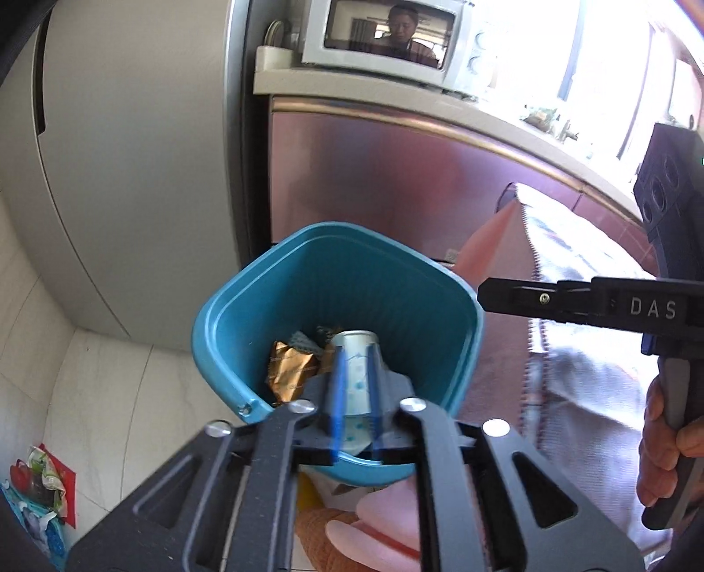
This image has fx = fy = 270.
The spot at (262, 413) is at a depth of 140 millimeters.
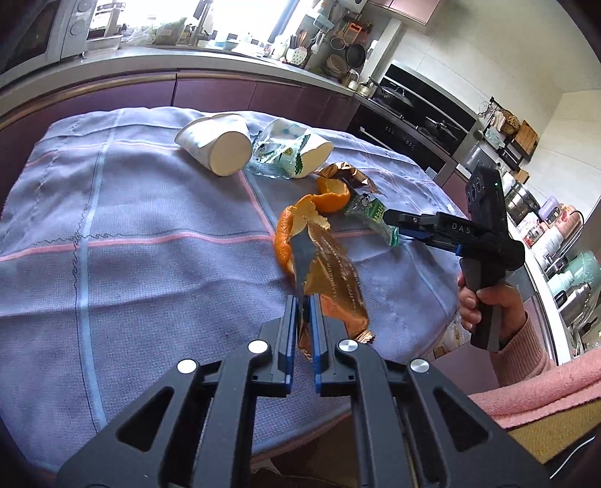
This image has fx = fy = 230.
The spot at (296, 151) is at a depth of 256 millimeters.
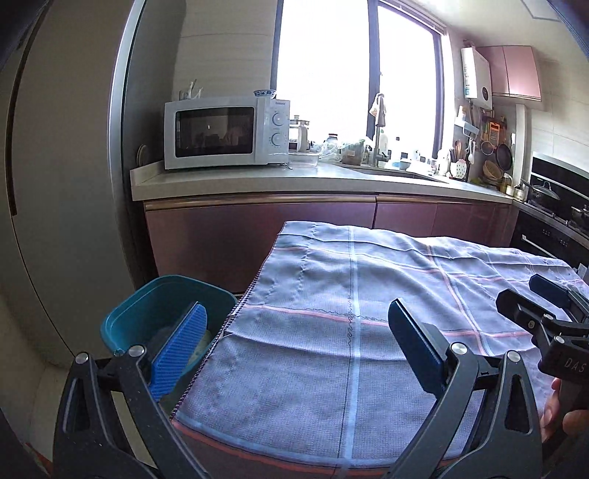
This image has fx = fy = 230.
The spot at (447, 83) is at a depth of 1254 millimeters.
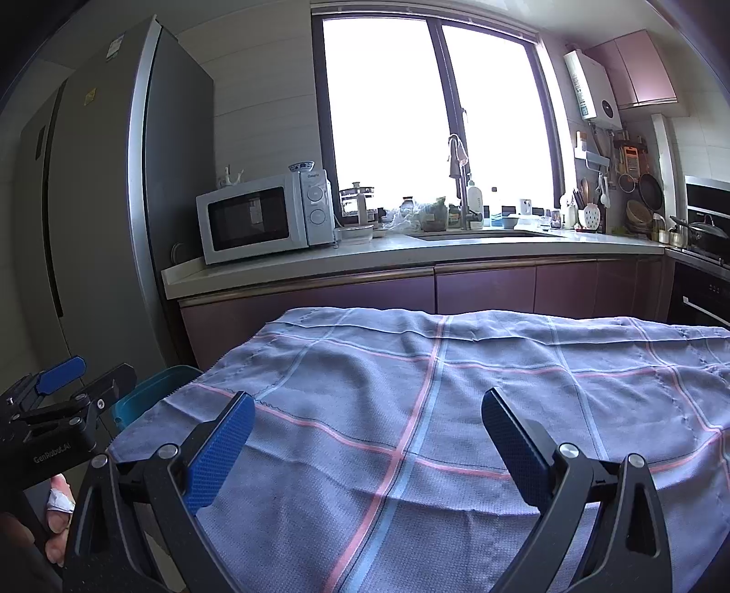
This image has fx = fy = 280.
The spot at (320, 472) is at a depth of 186 millimeters.
